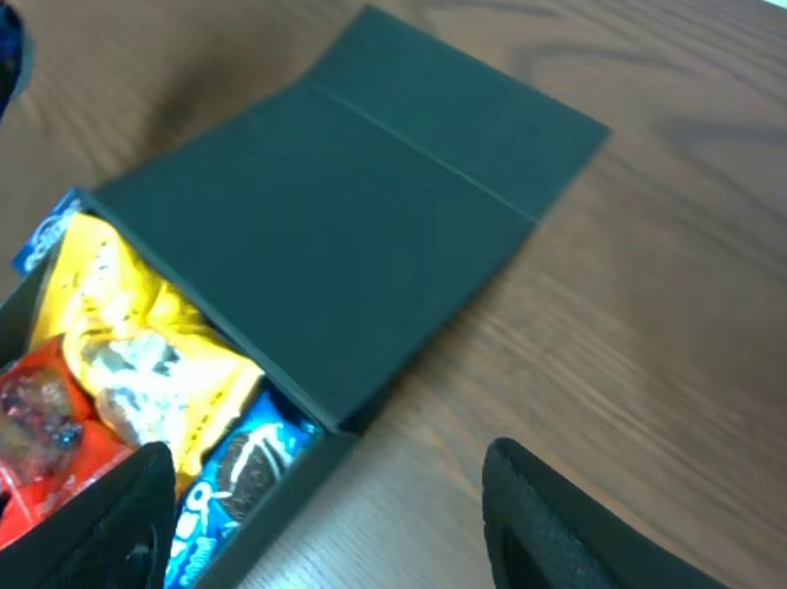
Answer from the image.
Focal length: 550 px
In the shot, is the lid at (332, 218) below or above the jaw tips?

above

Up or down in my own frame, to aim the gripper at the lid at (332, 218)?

down

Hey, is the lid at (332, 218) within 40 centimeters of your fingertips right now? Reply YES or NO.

YES

